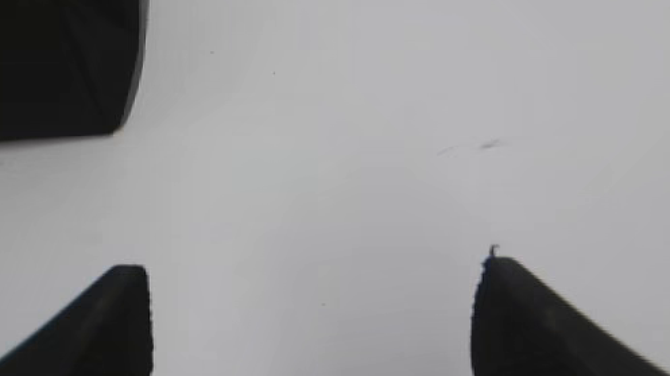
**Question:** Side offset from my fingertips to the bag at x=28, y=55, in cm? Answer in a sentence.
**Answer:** The left/right displacement of the bag at x=28, y=55 relative to the tool tip is 15.0cm to the left.

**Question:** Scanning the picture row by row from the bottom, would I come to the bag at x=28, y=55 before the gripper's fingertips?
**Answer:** No.

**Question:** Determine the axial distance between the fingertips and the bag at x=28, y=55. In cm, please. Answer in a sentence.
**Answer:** The gripper's remaining advance to be level with the bag at x=28, y=55 is 26.1cm.

